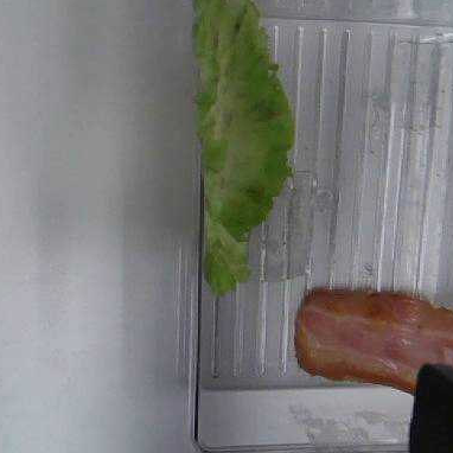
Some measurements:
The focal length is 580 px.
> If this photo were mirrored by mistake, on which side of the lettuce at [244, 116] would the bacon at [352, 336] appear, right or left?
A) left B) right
A
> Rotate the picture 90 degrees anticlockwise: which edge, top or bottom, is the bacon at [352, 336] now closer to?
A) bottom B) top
B
